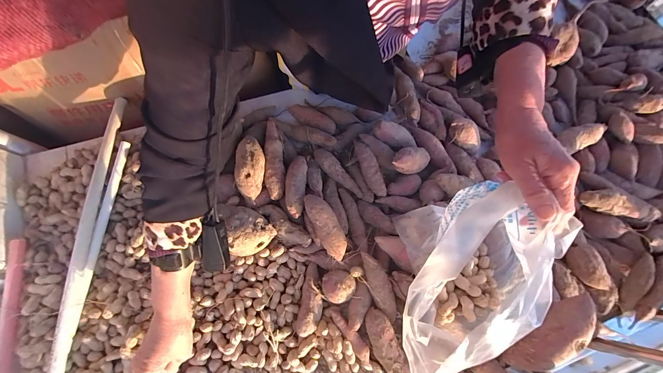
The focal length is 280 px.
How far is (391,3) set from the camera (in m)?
0.291

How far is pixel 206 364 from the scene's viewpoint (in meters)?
0.465

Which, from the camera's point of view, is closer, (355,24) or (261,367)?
(355,24)

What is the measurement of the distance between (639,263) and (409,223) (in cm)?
42.6

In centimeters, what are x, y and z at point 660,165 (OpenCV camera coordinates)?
(66.8, -4.3, 56.8)

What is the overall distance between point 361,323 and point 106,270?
0.461 m

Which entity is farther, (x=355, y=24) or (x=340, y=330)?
(x=340, y=330)

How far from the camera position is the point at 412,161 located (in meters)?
0.509

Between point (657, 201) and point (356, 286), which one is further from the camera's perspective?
point (657, 201)

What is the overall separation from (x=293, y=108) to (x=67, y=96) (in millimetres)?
430

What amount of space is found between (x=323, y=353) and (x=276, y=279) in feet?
0.486

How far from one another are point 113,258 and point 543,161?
0.658 metres

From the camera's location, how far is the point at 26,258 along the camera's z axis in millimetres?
472

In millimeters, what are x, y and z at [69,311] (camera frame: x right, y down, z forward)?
(-411, 196, 439)

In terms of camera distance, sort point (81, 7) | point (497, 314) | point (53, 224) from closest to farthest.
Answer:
1. point (497, 314)
2. point (81, 7)
3. point (53, 224)

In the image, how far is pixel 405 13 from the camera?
321 mm

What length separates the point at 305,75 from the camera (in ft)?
1.008

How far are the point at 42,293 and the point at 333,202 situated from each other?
51.1 cm

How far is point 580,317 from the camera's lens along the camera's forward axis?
0.420 meters

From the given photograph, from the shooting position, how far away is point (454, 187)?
1.686ft

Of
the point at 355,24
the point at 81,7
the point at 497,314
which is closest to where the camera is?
the point at 355,24

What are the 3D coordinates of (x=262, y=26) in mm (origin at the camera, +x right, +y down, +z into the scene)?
(-55, -127, 222)

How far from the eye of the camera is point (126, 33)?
1.571 ft
